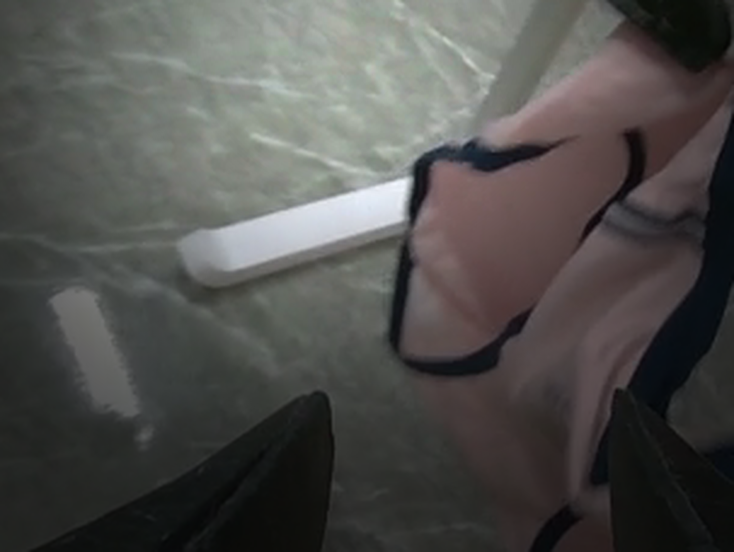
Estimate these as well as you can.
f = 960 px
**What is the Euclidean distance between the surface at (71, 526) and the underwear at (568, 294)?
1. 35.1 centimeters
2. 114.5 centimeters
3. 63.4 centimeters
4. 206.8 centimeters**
1

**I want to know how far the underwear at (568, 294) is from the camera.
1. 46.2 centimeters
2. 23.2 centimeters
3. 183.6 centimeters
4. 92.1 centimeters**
2

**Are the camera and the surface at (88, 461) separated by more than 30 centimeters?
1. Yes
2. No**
1

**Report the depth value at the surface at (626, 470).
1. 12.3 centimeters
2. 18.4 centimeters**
1

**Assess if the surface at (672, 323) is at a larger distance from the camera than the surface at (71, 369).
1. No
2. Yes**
1

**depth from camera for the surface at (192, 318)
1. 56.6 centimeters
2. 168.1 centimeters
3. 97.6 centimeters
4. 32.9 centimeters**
1

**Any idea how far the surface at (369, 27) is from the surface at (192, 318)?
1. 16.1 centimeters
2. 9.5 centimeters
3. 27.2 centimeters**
3

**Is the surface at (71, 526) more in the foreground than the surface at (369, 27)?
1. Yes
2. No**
1

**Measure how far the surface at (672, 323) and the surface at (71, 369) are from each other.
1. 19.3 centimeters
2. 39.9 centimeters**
2

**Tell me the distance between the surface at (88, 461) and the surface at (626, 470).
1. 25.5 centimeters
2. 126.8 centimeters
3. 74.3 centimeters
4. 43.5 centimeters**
4

